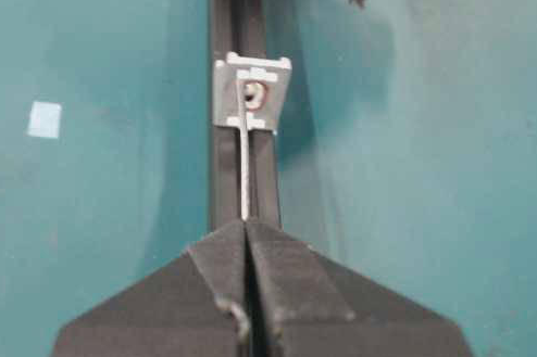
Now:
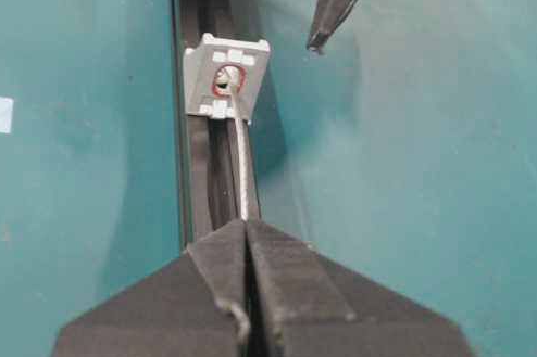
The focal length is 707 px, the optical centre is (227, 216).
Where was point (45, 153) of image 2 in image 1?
[88, 156]
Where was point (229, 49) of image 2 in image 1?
[252, 67]
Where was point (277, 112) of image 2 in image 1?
[311, 112]
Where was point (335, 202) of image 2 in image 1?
[362, 202]
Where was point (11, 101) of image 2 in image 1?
[59, 107]
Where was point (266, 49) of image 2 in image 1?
[288, 67]
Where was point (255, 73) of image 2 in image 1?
[278, 88]
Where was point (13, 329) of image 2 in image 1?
[55, 323]
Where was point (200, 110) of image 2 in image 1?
[227, 121]
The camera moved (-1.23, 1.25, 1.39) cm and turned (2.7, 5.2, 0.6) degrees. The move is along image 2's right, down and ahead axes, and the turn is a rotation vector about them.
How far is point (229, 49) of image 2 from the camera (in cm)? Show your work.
Same point in image 1: (252, 67)
Lens distortion: small
Corrected for the turn = (252, 67) rotated by (-2.7, -5.2, -0.6) degrees = (186, 101)
Parallax in y = 101 - 49 = 52 px
Pixels from centre = 101 - 216 = -115 px
Depth = (focal length * move down - pixels from centre * move ahead) / parallax = (707 * 1.25 - (-115) * 1.39) / 52 = (883.75 - (-159.85)) / 52 = 1043.6 / 52 = 20.1 cm
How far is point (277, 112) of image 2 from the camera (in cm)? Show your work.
Same point in image 1: (311, 112)
Lens distortion: small
Corrected for the turn = (311, 112) rotated by (-2.7, -5.2, -0.6) degrees = (245, 146)
Parallax in y = 146 - 112 = 34 px
Pixels from centre = 146 - 216 = -70 px
Depth = (focal length * move down - pixels from centre * move ahead) / parallax = (707 * 1.25 - (-70) * 1.39) / 34 = (883.75 - (-97.3)) / 34 = 981.05 / 34 = 28.9 cm
